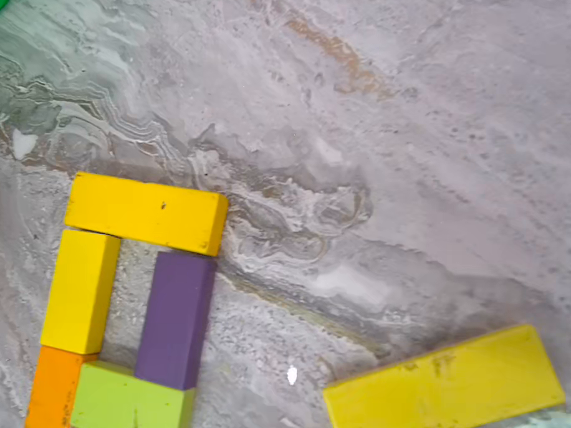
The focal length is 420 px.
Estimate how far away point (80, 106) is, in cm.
20.5
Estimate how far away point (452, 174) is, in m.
0.15
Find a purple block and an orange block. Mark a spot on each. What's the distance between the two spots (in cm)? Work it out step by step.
Purple block: at (182, 281), depth ≈ 17.4 cm
Orange block: at (57, 372), depth ≈ 19.3 cm
Gap in the image plane ≈ 7.3 cm
Depth gap = 19.3 - 17.4 = 1.9 cm
Distance = √(gap in the image plane² + depth gap²) = √(7.3² + 1.9²) = 7.5 cm
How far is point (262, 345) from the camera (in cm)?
17.0
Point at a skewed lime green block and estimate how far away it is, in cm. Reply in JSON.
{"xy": [124, 408], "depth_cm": 18.0}
